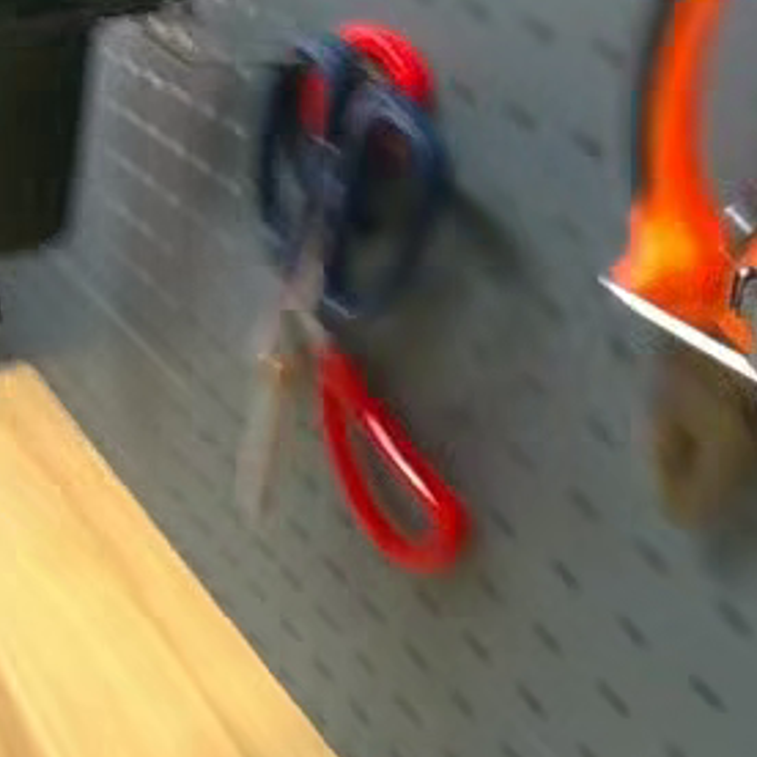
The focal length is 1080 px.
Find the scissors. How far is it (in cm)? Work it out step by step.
Location: (355, 165)
Edge pixels: (353, 28), (353, 511)
Size in pixels = 511 - 28 = 483 px
Real size: about 16.3 cm
Depth = focal length * real size / size in pixels = 1080 * 16.3 / 483 = 36.4 cm
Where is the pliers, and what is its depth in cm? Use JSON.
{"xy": [678, 270], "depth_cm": 21.7}
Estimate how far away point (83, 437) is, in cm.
60.7
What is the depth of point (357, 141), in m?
0.328
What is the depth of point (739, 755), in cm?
26.0
